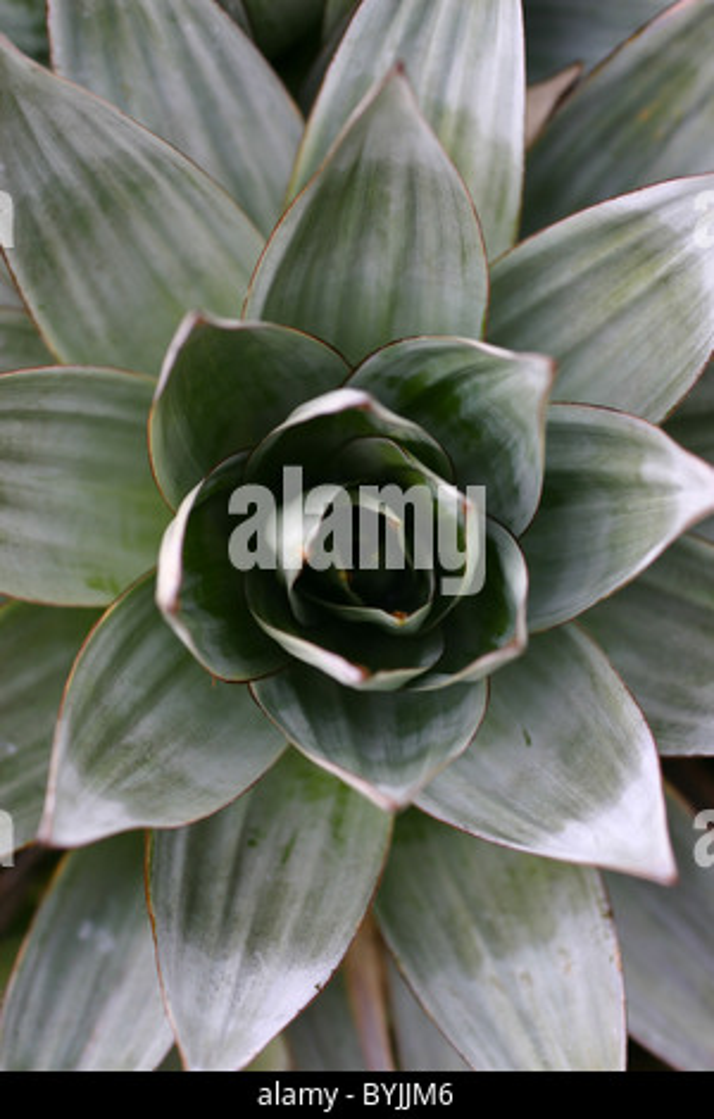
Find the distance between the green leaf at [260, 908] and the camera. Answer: 54.0 cm from the camera.
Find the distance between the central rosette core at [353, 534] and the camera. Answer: 53.9 cm from the camera.
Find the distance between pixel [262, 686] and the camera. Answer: 53.9 cm from the camera.
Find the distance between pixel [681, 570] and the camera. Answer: 57.2 cm from the camera.
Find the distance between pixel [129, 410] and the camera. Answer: 53.9 cm from the camera.
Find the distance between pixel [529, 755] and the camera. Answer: 54.5 cm from the camera.
